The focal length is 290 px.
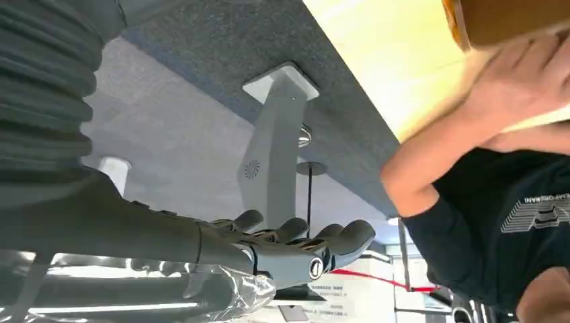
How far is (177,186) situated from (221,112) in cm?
152.9

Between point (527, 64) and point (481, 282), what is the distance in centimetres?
50.9

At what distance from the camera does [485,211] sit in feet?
2.108

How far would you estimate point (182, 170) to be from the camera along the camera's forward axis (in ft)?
8.746

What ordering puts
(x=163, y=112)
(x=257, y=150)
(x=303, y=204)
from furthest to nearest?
1. (x=303, y=204)
2. (x=163, y=112)
3. (x=257, y=150)

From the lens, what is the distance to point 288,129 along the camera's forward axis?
1375 millimetres

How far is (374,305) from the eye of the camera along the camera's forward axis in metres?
4.623

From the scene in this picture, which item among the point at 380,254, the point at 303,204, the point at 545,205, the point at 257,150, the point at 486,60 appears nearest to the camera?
the point at 486,60

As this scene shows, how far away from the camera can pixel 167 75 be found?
151.7 centimetres

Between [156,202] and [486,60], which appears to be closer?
[486,60]

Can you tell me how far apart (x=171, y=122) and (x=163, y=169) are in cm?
87.0

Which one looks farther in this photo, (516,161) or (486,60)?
(516,161)

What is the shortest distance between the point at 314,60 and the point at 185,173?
1.849 m

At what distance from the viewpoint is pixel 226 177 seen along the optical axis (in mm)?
2796

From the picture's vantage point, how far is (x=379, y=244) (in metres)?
5.148

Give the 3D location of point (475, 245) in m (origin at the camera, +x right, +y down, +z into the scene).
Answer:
(0.414, 0.179, 0.630)

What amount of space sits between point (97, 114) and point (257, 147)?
1.290m

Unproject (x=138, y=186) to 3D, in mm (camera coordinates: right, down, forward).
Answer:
(-1583, 242, 3104)

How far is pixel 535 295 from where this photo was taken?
0.597m

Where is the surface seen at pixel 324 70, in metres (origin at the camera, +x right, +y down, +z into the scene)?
(0.186, -0.455, 1.429)

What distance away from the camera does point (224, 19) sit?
1192 millimetres

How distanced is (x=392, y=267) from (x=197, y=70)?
5.147 m

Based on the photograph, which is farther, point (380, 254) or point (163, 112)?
point (380, 254)
